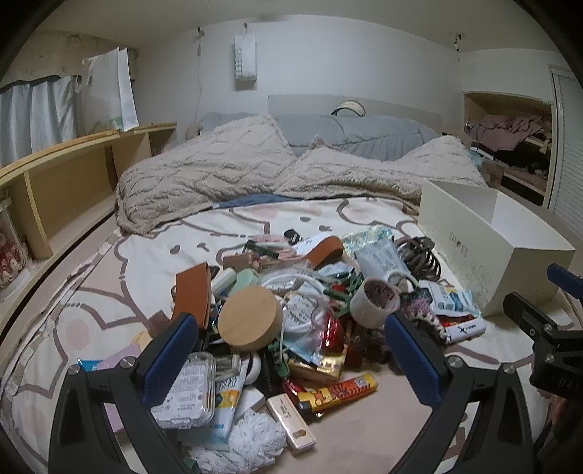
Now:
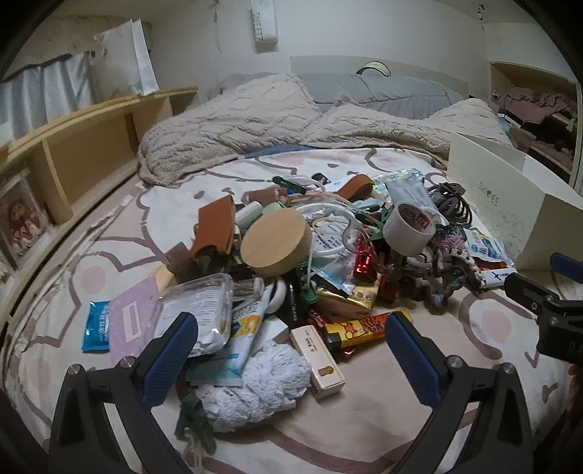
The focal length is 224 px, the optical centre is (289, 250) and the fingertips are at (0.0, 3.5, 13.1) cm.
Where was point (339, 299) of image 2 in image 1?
[309, 370]
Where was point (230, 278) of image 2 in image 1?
[211, 357]
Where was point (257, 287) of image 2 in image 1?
[235, 364]
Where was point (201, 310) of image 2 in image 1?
[188, 385]
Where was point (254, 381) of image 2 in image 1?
[239, 446]
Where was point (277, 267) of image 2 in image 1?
[252, 345]
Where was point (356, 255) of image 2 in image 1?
[324, 330]
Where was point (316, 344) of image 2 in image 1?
[289, 411]
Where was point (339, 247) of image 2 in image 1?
[309, 322]
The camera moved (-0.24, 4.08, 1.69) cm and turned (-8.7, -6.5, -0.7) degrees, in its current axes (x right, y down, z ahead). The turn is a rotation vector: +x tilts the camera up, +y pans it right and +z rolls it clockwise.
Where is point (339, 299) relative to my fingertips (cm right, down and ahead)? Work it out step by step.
Same point in image 1: (309, 370)
Lens distortion: too large to triangulate
Depth by eye ≈ 18.0 cm
Right of the camera ≈ 4.1 cm
Down from the camera ≈ 4.1 cm
From the fingertips = (right, down, depth) - fingertips = (4.1, 4.1, 18.0) - (0.0, 3.5, 13.1) = (4.1, 0.6, 4.9) cm
If I closed now, would that point be between the fingertips? no
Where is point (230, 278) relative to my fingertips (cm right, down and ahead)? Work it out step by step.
Same point in image 1: (211, 357)
Lens distortion: too large to triangulate
Depth by eye ≈ 16.2 cm
Right of the camera ≈ -4.4 cm
Down from the camera ≈ 2.1 cm
From the fingertips = (right, down, depth) - fingertips = (-4.4, 2.1, 16.2) - (0.0, 3.5, 13.1) = (-4.4, -1.4, 3.1) cm
If I closed now, would that point be between the fingertips? no
